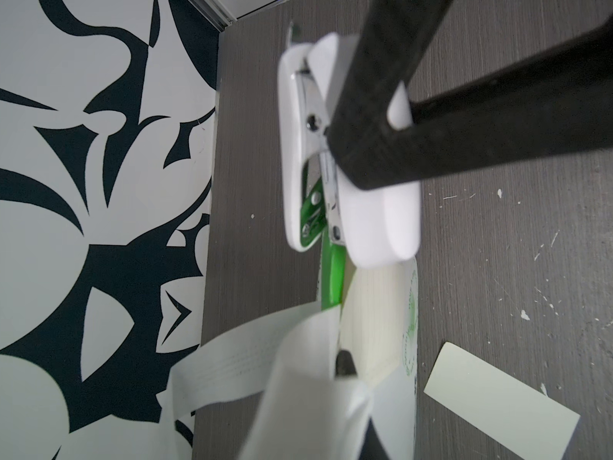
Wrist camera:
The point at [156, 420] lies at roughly 45.5cm from the camera.
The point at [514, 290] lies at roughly 28.6cm from the camera.
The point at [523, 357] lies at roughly 27.8cm from the camera.
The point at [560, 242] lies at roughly 26.9cm from the camera.
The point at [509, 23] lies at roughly 30.8cm from the camera.
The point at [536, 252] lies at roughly 27.9cm from the camera.
